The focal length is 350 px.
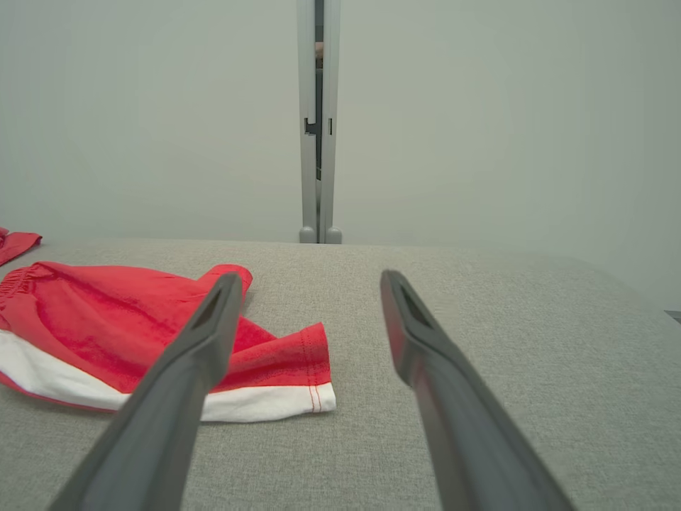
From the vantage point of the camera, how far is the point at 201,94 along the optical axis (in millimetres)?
757

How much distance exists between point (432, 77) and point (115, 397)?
77.6 cm

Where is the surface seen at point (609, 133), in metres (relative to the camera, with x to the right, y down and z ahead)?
(0.558, -0.253, 0.779)

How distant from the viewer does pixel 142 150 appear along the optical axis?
2.658 ft

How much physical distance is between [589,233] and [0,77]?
1.451 meters

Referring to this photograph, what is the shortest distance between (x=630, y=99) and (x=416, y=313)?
3.024ft

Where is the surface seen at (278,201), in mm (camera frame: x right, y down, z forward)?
(-156, -135, 873)

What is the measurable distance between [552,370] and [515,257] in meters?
0.229

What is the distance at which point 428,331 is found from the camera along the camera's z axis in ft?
0.278

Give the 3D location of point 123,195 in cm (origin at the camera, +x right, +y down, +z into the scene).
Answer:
(-57.3, -15.9, 86.4)

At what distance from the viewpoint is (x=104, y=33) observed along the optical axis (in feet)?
2.270

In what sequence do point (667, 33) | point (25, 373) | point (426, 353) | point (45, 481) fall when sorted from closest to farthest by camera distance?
1. point (426, 353)
2. point (45, 481)
3. point (25, 373)
4. point (667, 33)

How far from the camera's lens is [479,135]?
0.793m

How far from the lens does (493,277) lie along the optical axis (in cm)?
46.0

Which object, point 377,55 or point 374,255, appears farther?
point 377,55

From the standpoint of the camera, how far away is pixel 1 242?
1.487 ft

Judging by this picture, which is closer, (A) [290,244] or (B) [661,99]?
(A) [290,244]

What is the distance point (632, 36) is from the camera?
69.8 centimetres

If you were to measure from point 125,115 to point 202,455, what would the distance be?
0.831m

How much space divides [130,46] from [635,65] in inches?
40.60

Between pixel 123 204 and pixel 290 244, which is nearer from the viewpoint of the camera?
pixel 290 244

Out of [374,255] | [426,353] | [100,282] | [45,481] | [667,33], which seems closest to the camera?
[426,353]

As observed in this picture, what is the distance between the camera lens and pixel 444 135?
2.613ft
